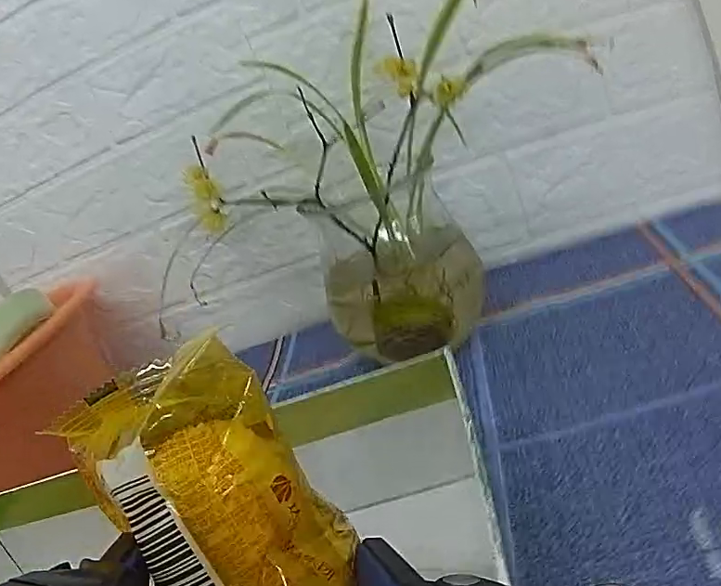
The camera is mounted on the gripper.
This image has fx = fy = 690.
The distance from the camera to the barcode near (177, 558) comes out to 0.11m.
Checking the spot at (492, 438) against the spot at (456, 291), the farther from the camera turns out to be the spot at (456, 291).
In this image, the depth of the spot at (12, 201) is roughly 0.57m.
The barcode near (177, 558) and the spot at (456, 291) sit about 0.35m from each other.
The z-distance from the camera to the spot at (57, 223) is 0.58m.
The real-world distance between the spot at (12, 201) and the spot at (340, 110) is approximately 0.31m.
